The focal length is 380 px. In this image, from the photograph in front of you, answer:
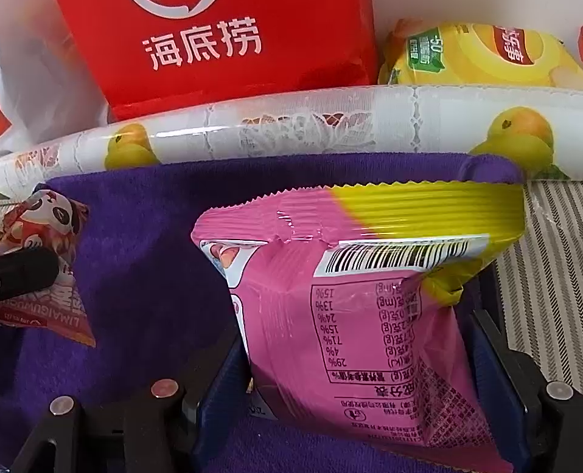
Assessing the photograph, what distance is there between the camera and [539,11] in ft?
0.774

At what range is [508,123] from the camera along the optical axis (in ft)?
0.558

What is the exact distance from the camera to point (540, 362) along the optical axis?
0.473 ft

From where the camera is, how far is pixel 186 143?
0.225 m

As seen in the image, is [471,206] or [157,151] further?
[157,151]

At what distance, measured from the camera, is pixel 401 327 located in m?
0.075

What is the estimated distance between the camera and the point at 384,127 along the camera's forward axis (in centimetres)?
19.2

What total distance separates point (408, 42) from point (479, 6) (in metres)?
0.094

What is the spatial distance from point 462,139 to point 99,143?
242 millimetres

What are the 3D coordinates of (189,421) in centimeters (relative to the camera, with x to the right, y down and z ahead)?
(-2.3, 3.8, 7.0)

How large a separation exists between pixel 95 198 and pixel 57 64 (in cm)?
13.7

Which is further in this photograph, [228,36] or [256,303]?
[228,36]

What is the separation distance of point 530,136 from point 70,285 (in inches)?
9.99

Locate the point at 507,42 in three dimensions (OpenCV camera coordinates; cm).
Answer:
(15.8, -14.9, 22.1)

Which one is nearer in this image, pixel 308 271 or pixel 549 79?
pixel 308 271

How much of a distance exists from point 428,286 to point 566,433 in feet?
0.151

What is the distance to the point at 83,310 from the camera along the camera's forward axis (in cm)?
17.2

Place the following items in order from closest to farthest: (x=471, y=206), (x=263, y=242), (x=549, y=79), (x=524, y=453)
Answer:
1. (x=524, y=453)
2. (x=471, y=206)
3. (x=263, y=242)
4. (x=549, y=79)

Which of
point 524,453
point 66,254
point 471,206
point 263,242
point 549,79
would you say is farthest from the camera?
point 549,79

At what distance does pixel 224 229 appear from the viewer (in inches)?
4.49

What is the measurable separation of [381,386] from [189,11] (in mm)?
237

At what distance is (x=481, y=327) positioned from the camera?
0.090 meters

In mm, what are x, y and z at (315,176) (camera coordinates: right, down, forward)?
(13, -34, 209)
